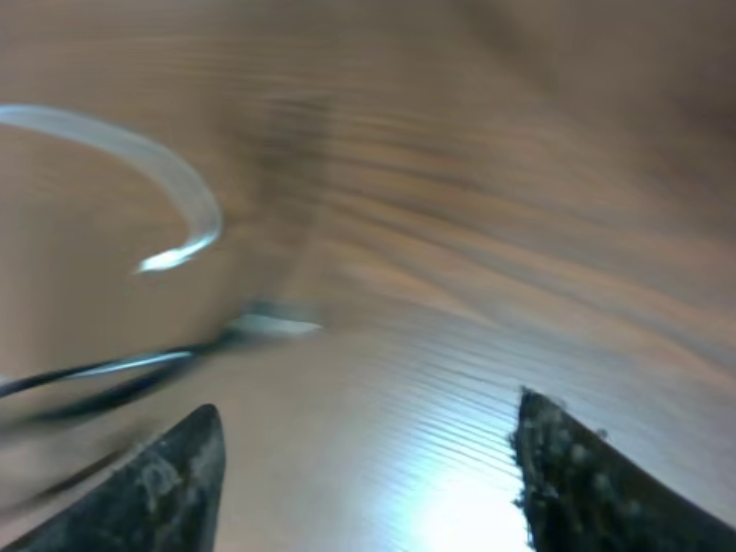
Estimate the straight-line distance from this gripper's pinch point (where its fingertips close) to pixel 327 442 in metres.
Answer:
0.185

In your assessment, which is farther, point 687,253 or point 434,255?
point 434,255

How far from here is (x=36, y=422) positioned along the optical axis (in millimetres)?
444

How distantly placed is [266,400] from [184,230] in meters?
0.130

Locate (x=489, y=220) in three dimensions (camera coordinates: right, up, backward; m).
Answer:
(0.055, 0.025, -0.225)

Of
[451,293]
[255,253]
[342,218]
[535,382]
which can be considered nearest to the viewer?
[535,382]

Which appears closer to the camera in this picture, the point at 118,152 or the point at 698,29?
the point at 698,29

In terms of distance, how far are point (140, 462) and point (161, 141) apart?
1.068 ft

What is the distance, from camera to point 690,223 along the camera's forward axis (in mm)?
185

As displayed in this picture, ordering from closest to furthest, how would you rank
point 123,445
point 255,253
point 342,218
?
point 342,218, point 255,253, point 123,445

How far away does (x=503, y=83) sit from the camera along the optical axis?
0.223 m

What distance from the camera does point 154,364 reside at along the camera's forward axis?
13.84 inches

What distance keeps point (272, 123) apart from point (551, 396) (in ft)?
0.700

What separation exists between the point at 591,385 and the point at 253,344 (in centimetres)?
18.7

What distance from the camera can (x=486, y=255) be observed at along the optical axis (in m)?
0.226

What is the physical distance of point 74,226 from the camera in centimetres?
41.3

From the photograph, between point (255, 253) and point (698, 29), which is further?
point (255, 253)

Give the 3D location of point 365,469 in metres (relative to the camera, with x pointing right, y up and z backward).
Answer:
(-0.001, -0.100, -0.257)

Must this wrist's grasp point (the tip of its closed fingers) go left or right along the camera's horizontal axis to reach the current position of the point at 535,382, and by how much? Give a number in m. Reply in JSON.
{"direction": "right", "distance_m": 0.074}

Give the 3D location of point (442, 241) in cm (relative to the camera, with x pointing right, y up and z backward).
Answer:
(3.5, 1.6, -23.7)

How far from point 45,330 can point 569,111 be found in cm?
45.2

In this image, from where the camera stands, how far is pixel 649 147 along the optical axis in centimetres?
19.3

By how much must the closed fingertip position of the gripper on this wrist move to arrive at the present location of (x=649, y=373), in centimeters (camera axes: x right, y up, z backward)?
(11.0, -0.3, -9.6)

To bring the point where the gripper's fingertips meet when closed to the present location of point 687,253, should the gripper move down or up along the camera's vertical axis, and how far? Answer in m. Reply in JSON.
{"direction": "up", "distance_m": 0.043}

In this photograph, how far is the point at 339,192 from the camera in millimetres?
269

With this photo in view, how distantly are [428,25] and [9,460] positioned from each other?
1.753ft

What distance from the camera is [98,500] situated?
2.53 inches
